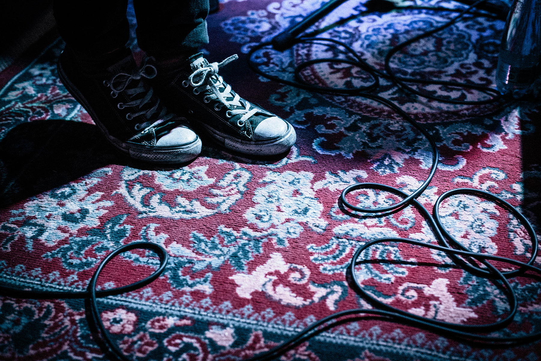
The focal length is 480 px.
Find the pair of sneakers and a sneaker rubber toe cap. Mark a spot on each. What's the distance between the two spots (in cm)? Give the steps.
Pair of sneakers: at (185, 109), depth ≈ 71.9 cm
Sneaker rubber toe cap: at (177, 137), depth ≈ 67.5 cm
Offset across the image ≈ 4.7 cm
Depth offset = 71.9 − 67.5 = 4.4 cm
Total distance = √(offset across the image² + depth offset²) = √(4.7² + 4.4²) = 6.4 cm
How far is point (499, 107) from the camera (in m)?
0.770
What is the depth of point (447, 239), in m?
0.581
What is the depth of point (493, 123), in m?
0.740
